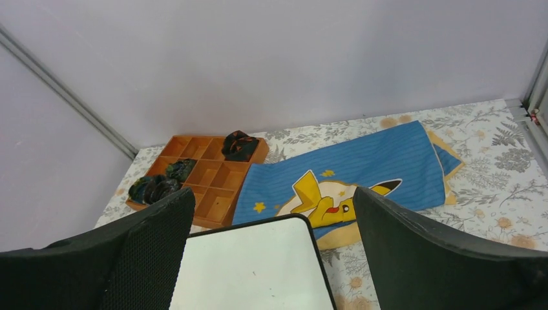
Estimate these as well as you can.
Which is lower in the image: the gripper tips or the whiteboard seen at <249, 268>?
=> the whiteboard seen at <249, 268>
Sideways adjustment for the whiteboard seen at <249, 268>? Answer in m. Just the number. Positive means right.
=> -0.04
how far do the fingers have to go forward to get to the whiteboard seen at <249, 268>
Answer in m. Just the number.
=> 0.06
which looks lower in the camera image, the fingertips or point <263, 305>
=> point <263, 305>
